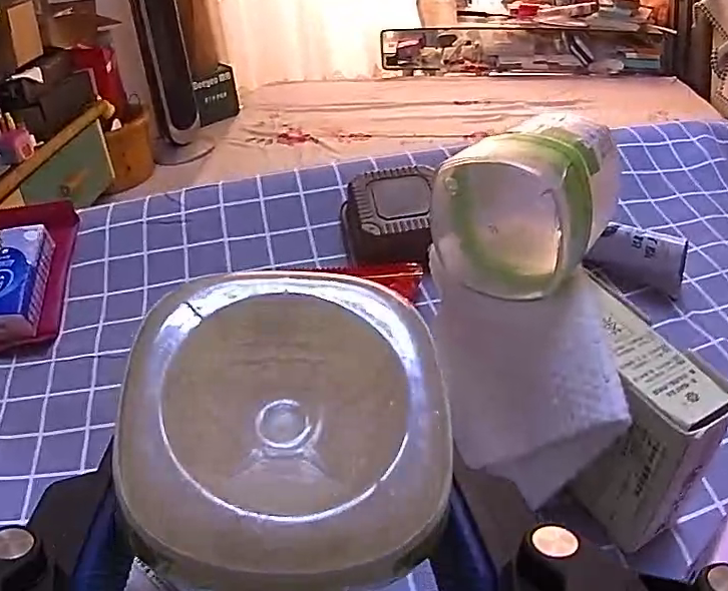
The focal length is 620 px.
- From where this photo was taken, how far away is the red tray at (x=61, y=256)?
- 35.2 centimeters.
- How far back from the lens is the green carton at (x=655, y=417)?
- 17.0 centimeters.
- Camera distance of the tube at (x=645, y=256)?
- 31.2 centimeters.
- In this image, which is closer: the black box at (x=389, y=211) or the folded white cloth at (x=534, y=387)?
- The folded white cloth.
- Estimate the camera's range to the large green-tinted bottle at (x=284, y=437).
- 8.5 centimeters.
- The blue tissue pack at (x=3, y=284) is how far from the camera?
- 30.8 centimeters.
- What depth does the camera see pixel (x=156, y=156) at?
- 223.5 centimeters.
